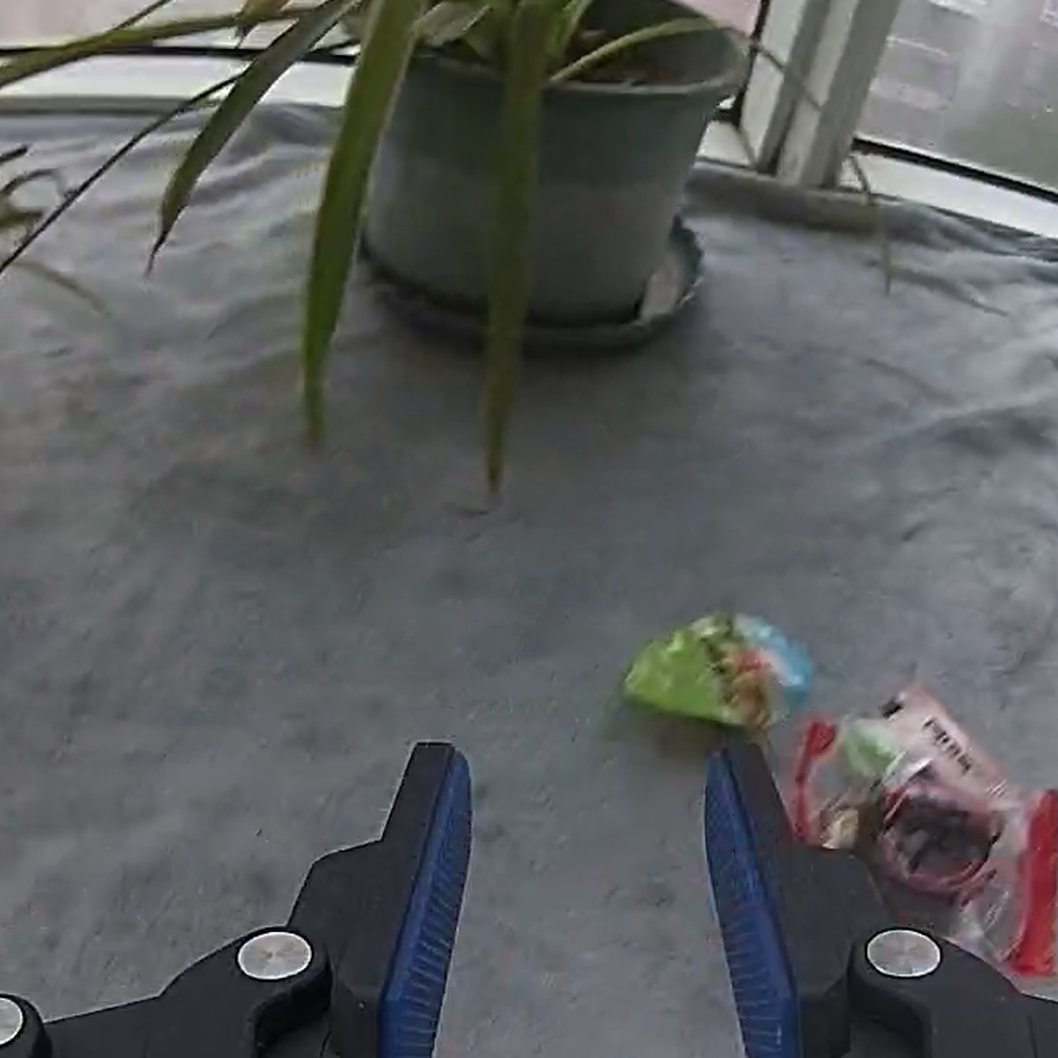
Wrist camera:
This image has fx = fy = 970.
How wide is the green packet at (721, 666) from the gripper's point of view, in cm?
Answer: I'd estimate 4.7 cm.
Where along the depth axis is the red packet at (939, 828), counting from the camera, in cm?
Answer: Somewhere near 22.3 cm.
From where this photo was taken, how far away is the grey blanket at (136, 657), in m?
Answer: Estimated at 0.243 m.
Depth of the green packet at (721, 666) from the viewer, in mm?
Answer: 259 mm or so.
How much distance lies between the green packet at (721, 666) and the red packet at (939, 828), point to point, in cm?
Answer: Somewhere around 7.3 cm.
